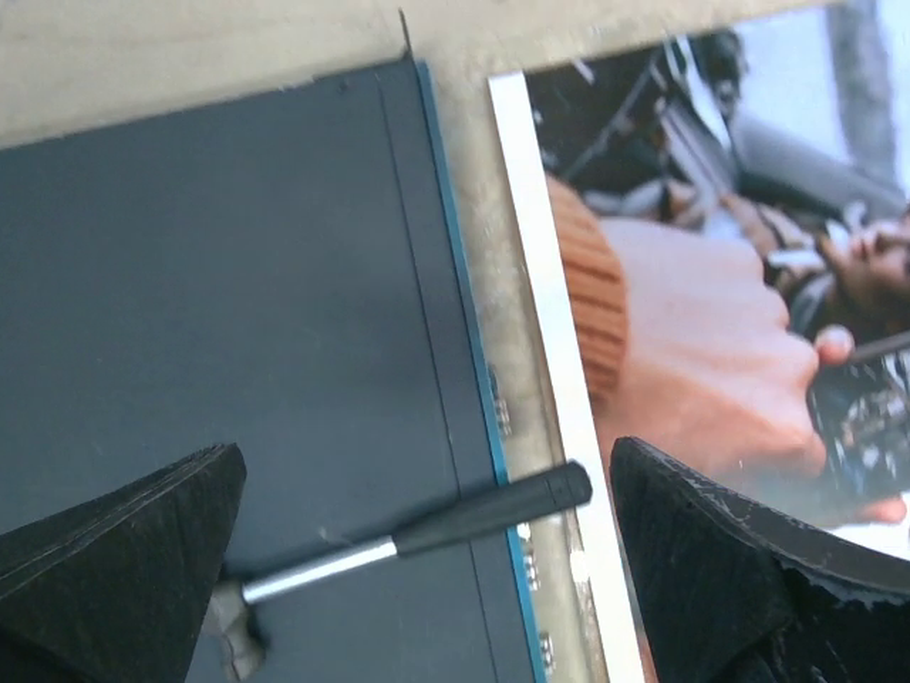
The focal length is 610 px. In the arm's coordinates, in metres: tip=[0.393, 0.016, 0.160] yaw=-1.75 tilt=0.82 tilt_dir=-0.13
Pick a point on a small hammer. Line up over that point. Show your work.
Small hammer: at (415, 538)
Spot straight below the gripper: (450, 406)
Error right in the image ~ -0.013 m
Error up in the image ~ -0.051 m
Image right, in the arm's axes = (cos(yaw), sin(yaw)) = (cos(-1.75), sin(-1.75)) = (-0.178, -0.984)
Image up, in the arm's axes = (-sin(yaw), cos(yaw)) = (0.984, -0.178)
Move = error right * image right + error up * image up = -0.013 * (-0.178, -0.984) + (-0.051) * (0.984, -0.178) = (-0.048, 0.022) m
Goal = tip + move = (0.393, 0.016) + (-0.048, 0.022) = (0.345, 0.038) m
Distance to move = sqrt((-0.048)**2 + 0.022**2) = 0.053 m
Lined up before the move (within 0.02 m)? 0.053 >= 0.02, so no
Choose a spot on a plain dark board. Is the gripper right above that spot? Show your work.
Plain dark board: at (131, 285)
Spot straight below the gripper: (450, 406)
Error right in the image ~ -0.132 m
Error up in the image ~ 0.049 m
Image right, in the arm's axes = (cos(yaw), sin(yaw)) = (cos(-1.75), sin(-1.75)) = (-0.178, -0.984)
Image up, in the arm's axes = (-sin(yaw), cos(yaw)) = (0.984, -0.178)
Move = error right * image right + error up * image up = -0.132 * (-0.178, -0.984) + 0.049 * (0.984, -0.178) = (0.072, 0.121) m
Goal = tip + move = (0.393, 0.016) + (0.072, 0.121) = (0.465, 0.137) m
Distance to move = sqrt(0.072**2 + 0.121**2) = 0.141 m
Lined up (within 0.02 m)? 0.141 >= 0.02, so no
